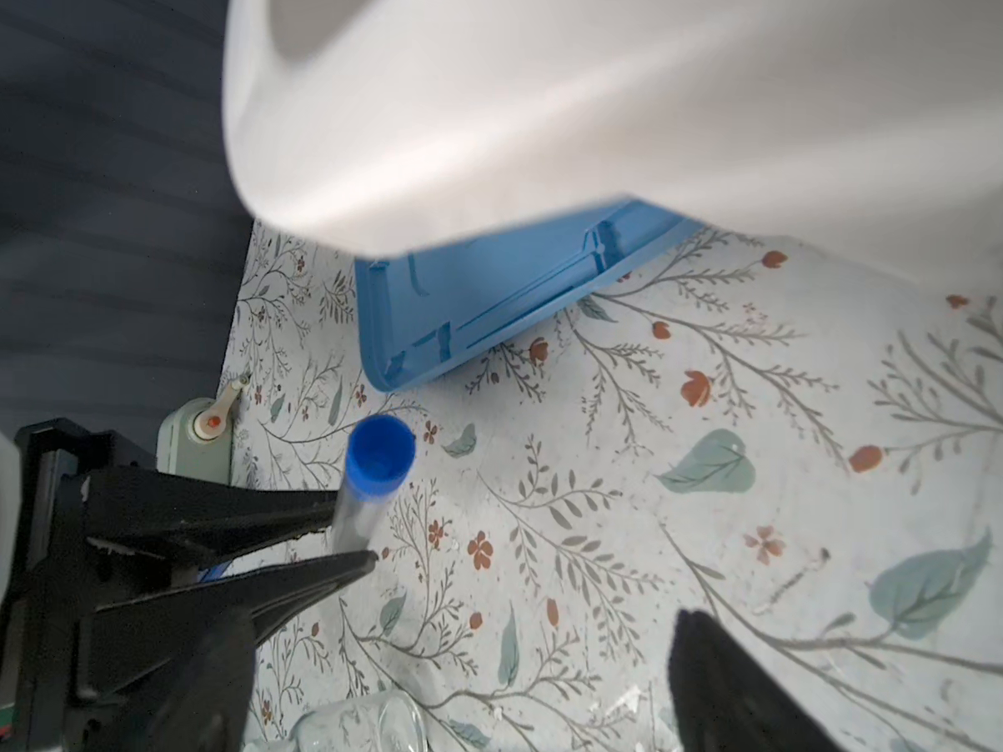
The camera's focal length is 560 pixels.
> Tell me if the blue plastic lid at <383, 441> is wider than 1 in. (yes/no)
No.
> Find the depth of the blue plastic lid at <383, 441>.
5.0 in.
